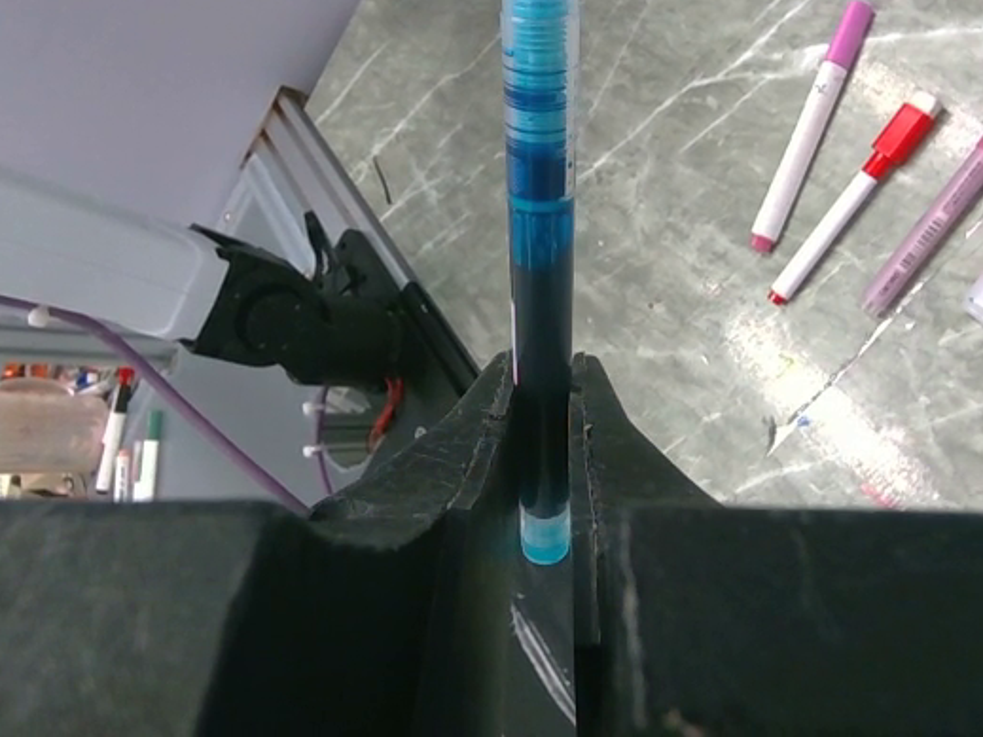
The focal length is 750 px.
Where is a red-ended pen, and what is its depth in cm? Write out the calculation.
Location: (913, 120)
Endpoints: (771, 298), (932, 97)
Apparent size = √((932 − 771)² + (298 − 97)²) = 258 px
Physical size ≈ 11.0 cm
Depth = focal length × physical size ÷ apparent size = 750 × 11.0 ÷ 258 = 32.0 cm
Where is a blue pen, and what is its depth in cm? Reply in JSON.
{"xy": [540, 21], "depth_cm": 9.1}
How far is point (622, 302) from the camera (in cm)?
41.3
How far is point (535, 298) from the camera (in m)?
0.11
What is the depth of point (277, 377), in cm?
62.7
